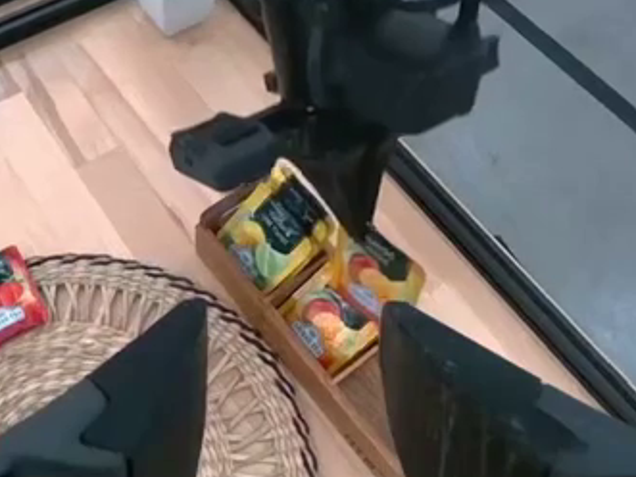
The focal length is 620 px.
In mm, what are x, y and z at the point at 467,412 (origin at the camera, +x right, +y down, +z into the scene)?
(18, 21, 79)

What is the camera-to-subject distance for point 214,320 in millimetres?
501

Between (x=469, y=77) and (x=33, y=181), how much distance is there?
40.5 cm

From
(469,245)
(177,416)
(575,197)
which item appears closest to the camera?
(177,416)

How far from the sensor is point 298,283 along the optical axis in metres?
0.491

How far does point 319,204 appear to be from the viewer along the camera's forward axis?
1.597 ft

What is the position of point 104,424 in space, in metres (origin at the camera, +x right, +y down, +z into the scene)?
(-0.022, 0.019, 0.062)

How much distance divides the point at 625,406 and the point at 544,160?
1.223 metres

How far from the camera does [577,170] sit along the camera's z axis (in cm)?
165.2

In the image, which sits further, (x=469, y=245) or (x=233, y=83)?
(x=233, y=83)

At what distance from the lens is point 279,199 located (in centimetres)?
49.0

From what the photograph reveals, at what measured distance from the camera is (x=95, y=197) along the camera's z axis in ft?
1.765

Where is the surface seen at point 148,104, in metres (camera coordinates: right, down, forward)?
(-0.166, -0.131, 0.594)

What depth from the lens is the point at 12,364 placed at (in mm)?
454

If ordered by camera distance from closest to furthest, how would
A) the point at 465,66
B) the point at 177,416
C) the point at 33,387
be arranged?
the point at 177,416 → the point at 465,66 → the point at 33,387

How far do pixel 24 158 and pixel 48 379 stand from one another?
0.698 ft

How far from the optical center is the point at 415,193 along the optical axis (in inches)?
23.15

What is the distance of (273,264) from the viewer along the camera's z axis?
1.603 feet

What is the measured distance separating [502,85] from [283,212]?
141.5cm

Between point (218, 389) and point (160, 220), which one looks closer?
point (218, 389)

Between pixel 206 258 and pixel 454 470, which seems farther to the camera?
pixel 206 258

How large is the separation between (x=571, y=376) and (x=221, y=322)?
0.941ft

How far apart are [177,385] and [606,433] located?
0.154ft
